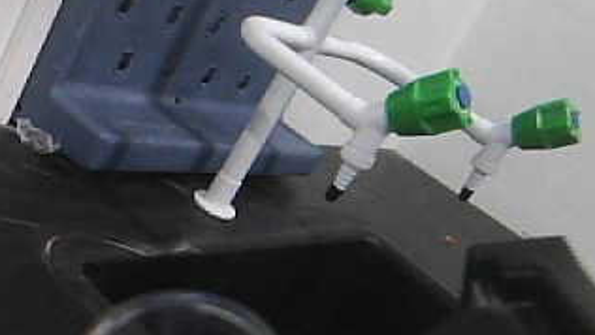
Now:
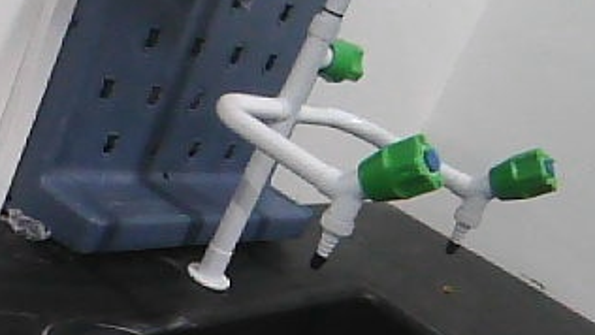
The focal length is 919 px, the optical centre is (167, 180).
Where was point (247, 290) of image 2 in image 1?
[252, 222]
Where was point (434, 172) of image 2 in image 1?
[465, 108]
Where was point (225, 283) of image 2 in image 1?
[230, 213]
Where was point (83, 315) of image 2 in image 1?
[88, 230]
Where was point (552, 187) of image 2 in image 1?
[576, 139]
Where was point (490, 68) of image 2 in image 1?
[513, 21]
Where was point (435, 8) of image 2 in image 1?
out of view
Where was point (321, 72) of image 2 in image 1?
[349, 2]
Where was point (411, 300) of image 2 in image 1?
[413, 247]
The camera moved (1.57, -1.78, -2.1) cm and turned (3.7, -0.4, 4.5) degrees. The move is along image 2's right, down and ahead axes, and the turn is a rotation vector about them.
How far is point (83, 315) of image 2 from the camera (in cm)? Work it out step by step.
Same point in image 1: (88, 230)
Lens distortion: small
Corrected for the turn = (88, 230) rotated by (-3.7, 0.4, -4.5) degrees = (101, 296)
Parallax in y = 296 − 315 = -19 px
Pixels from centre = 296 − 180 = 116 px
Depth = (focal length × move down − pixels from centre × move ahead) ÷ parallax = (919 × (-1.78) − 116 × (-2.1)) ÷ (-19) = (-1635.82 − (-243.6)) ÷ (-19) = -1392.22 ÷ (-19) = 73.3 cm
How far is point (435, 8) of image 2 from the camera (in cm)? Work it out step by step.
Same point in image 1: out of view, so can't triangulate
Depth by eye ≈ 130.3 cm
